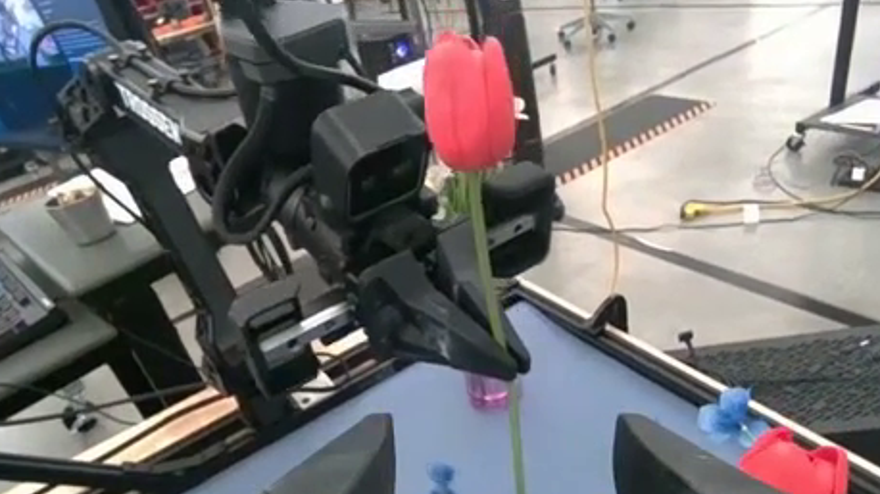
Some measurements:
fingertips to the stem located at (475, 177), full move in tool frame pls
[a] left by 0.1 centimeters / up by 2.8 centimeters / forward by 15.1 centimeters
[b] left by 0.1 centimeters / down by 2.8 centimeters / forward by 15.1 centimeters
[a] left by 0.1 centimeters / up by 2.8 centimeters / forward by 15.1 centimeters
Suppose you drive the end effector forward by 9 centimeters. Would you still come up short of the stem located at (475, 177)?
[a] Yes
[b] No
[a] Yes
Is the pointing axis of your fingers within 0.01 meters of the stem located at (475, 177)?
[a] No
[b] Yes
[a] No
